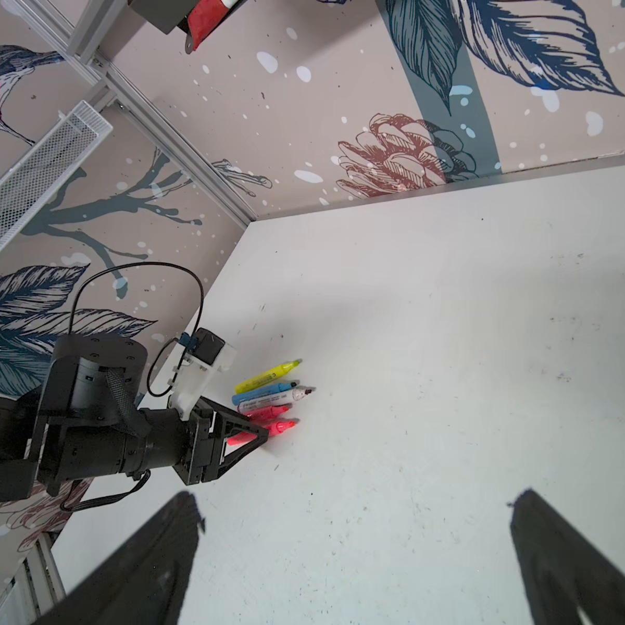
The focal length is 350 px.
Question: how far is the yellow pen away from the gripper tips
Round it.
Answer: About 0.43 m.

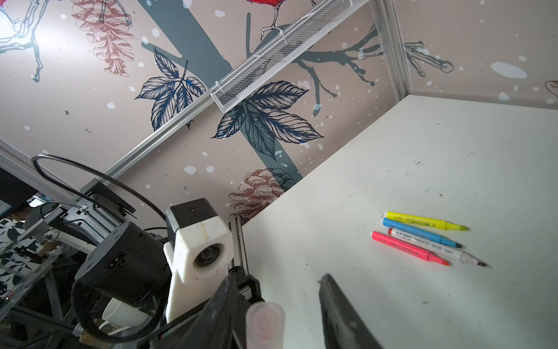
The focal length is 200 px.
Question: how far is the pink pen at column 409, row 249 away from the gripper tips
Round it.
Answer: About 0.34 m.

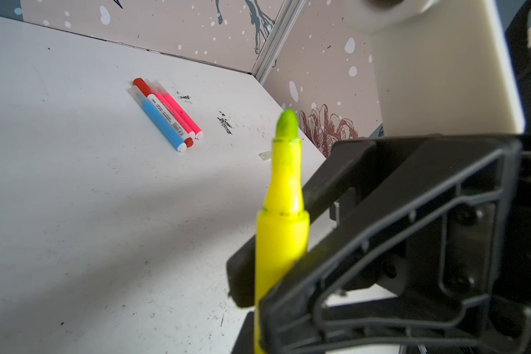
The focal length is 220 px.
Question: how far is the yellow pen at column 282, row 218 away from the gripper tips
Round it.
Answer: About 0.06 m.

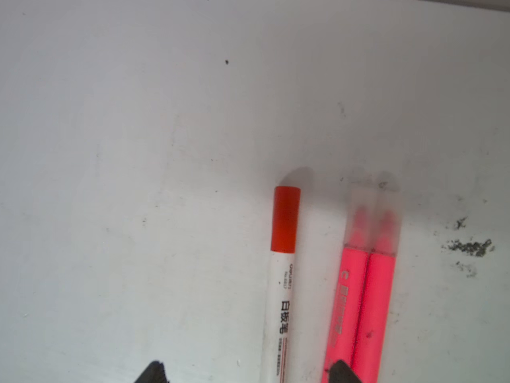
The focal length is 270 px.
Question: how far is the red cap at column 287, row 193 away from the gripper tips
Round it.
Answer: About 0.10 m.

